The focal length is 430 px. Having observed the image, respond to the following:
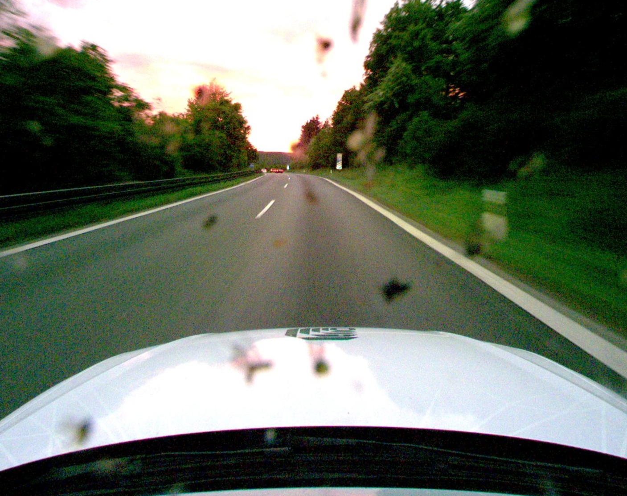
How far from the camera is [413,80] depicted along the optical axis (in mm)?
35601

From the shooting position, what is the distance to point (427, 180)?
1960 centimetres

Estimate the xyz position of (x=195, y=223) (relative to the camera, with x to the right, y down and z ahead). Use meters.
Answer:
(-3.19, -0.67, 11.77)

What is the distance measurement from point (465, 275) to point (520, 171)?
9.24 m

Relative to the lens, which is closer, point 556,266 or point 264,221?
point 556,266

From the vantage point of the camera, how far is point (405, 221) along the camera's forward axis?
38.0 ft

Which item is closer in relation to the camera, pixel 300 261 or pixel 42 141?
pixel 300 261

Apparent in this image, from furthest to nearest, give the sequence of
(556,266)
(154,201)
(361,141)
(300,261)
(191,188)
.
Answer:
(361,141)
(191,188)
(154,201)
(300,261)
(556,266)

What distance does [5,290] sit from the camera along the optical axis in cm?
566

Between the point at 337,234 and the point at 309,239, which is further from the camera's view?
the point at 337,234

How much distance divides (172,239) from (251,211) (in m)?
5.40

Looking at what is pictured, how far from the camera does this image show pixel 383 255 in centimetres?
733

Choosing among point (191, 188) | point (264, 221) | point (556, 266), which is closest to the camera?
point (556, 266)

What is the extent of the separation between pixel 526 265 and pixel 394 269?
1812 millimetres

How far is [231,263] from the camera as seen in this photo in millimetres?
6931

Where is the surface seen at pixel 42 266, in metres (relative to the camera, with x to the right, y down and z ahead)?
(-4.30, 0.27, 7.02)

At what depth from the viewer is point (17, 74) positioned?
16392mm

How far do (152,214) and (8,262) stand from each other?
705cm

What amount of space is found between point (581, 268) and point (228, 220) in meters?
9.02

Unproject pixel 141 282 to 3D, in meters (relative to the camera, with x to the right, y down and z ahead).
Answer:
(-2.30, 0.42, 5.98)

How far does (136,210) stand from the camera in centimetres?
1520

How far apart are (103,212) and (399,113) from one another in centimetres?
2817

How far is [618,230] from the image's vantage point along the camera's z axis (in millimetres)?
6576
